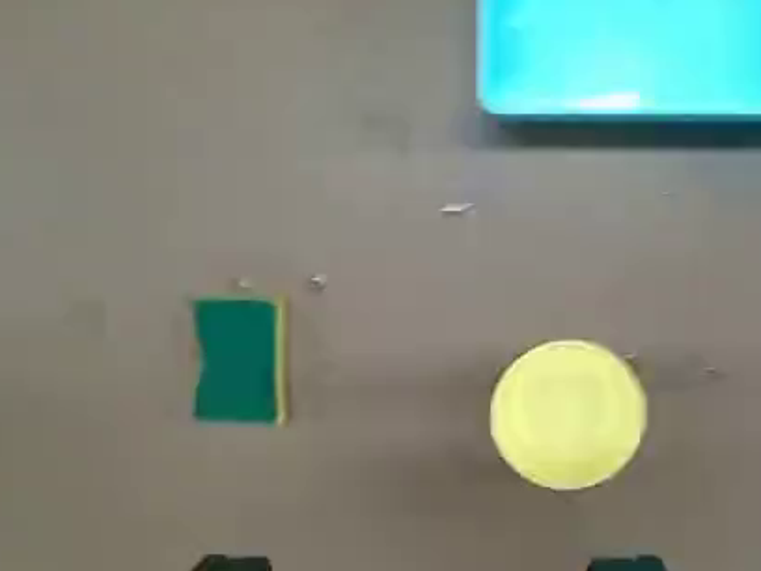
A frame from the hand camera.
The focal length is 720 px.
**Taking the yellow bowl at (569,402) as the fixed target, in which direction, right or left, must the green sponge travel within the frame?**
right

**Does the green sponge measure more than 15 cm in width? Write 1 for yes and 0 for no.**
0

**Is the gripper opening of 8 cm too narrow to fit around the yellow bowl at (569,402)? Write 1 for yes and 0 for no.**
1

